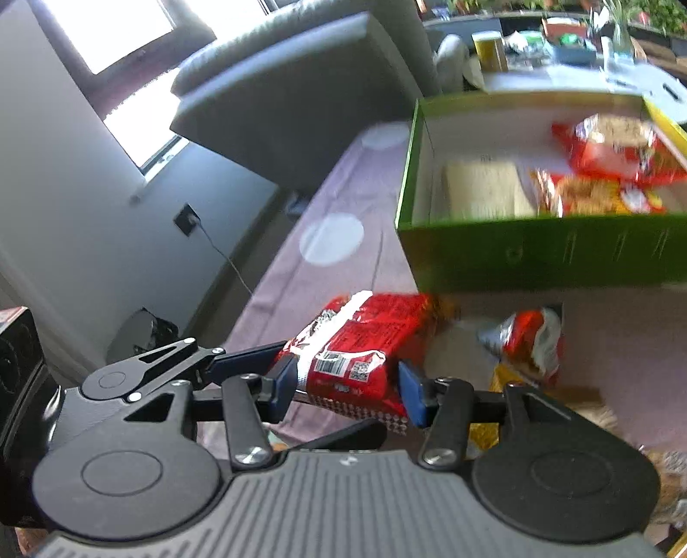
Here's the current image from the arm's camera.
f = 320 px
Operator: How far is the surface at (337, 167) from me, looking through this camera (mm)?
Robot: Somewhere near 421 mm.
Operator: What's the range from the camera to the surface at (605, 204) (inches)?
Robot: 6.9 in, roughly.
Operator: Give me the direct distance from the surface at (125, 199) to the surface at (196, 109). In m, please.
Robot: Best guess: 0.454 m.
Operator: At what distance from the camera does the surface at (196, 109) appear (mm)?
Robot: Roughly 582 mm from the viewpoint.
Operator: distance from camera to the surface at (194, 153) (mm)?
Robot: Roughly 1037 mm from the viewpoint.
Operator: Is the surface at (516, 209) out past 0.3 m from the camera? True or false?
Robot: False
